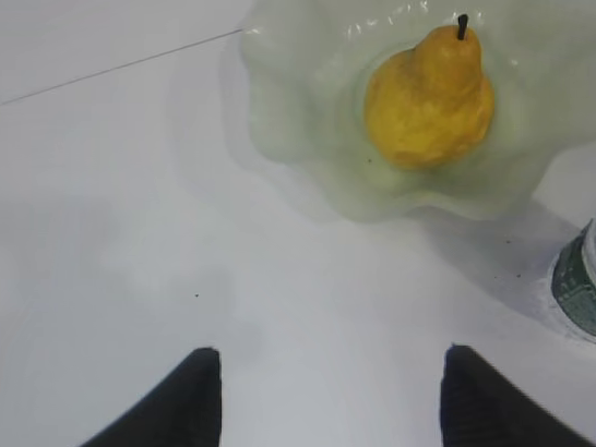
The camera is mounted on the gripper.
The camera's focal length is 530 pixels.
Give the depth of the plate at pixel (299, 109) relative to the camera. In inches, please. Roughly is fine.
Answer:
Close to 14 inches.
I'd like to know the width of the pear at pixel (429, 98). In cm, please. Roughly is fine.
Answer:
About 7 centimetres.
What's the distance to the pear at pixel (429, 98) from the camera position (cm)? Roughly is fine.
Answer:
28 centimetres from the camera.
